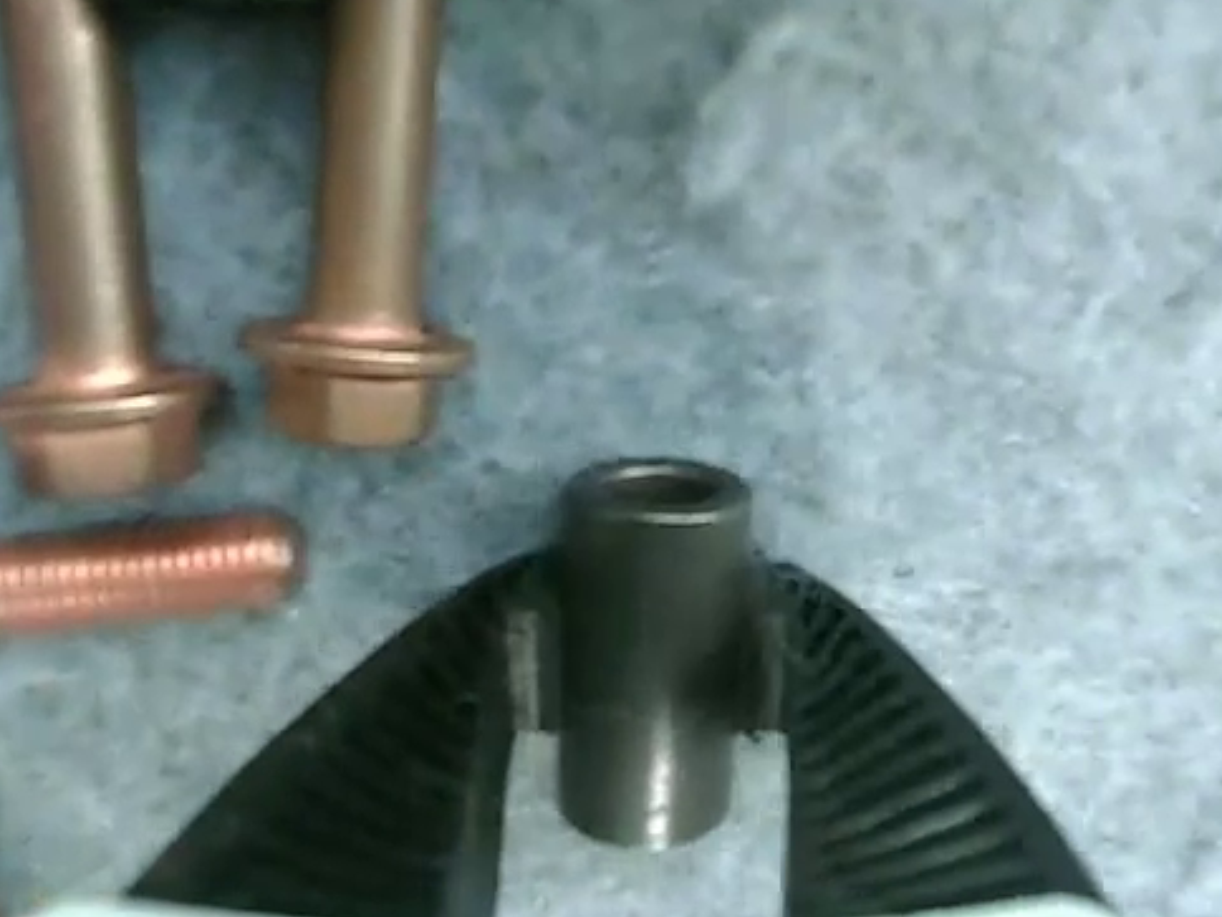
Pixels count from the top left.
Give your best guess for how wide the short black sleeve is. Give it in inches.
1.0
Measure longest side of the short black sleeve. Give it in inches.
1.5
